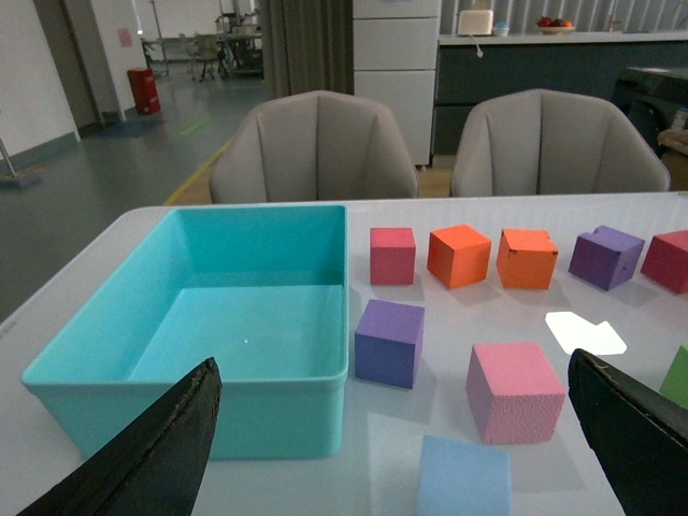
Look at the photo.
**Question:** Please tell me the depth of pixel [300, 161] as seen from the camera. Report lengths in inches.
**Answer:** Around 40.5 in.

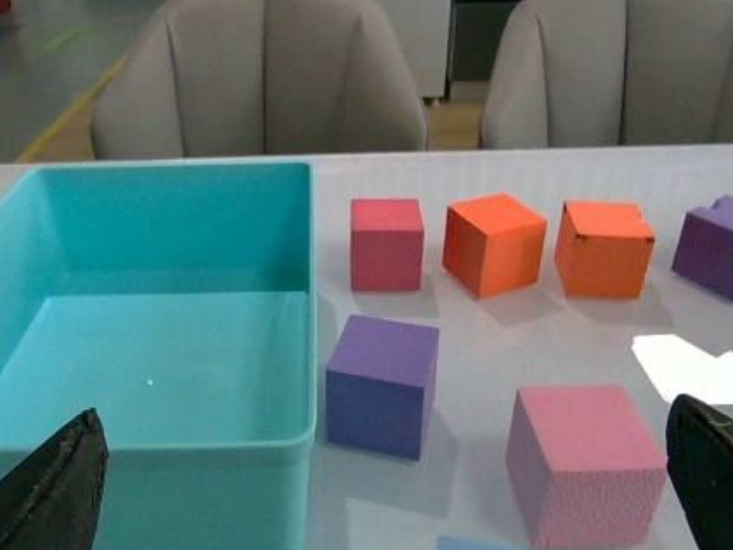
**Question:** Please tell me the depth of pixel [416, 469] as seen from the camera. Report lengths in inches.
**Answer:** Around 16.6 in.

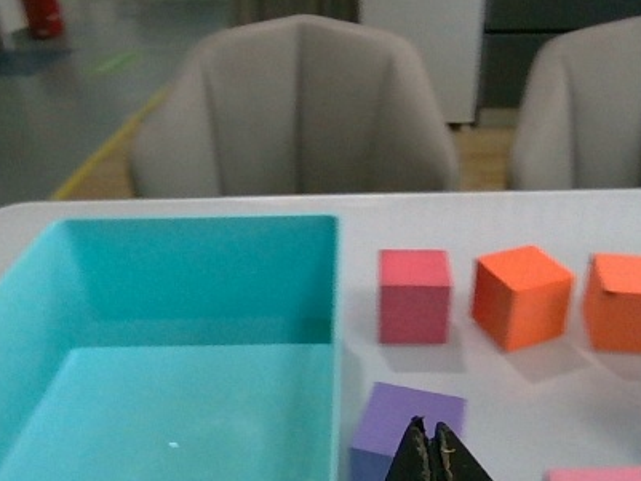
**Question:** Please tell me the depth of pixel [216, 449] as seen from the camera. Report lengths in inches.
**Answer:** Around 16.9 in.

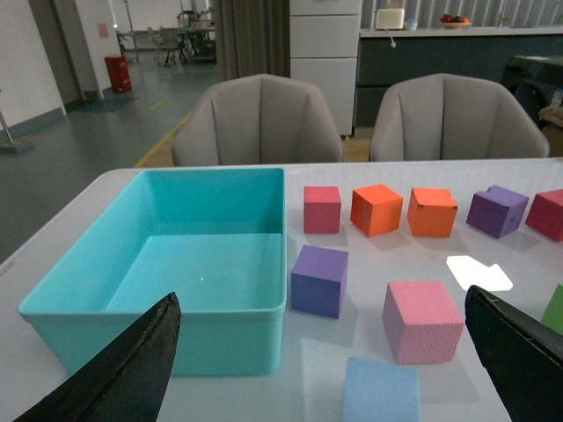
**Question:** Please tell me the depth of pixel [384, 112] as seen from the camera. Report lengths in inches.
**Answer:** Around 38.9 in.

